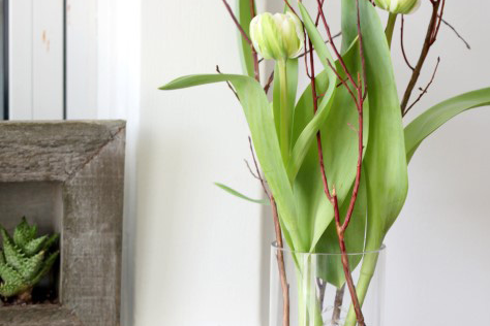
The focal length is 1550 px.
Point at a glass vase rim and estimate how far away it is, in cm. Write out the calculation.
Pixel: (323, 253)
Edges: (271, 248), (381, 252)
Span in pixels = √((381 − 271)² + (252 − 248)²) = 110 px
Real span ≈ 9.3 cm
Depth = focal length × real span / span in pixels = 1550 × 9.3 / 110 = 131.0 cm
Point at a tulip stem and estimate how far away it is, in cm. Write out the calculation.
Pixel: (283, 109)
Edges: (281, 60), (285, 164)
Span in pixels = √((285 − 281)² + (164 − 60)²) = 104 px
Real span ≈ 8.7 cm
Depth = focal length × real span / span in pixels = 1550 × 8.7 / 104 = 129.7 cm
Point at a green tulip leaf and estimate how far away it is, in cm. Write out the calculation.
Pixel: (381, 132)
Edges: (367, 0), (379, 246)
Span in pixels = √((379 − 367)² + (246 − 0)²) = 246 px
Real span ≈ 20.2 cm
Depth = focal length × real span / span in pixels = 1550 × 20.2 / 246 = 127.3 cm
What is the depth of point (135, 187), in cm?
145.1
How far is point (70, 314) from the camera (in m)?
1.424
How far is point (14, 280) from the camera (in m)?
1.421
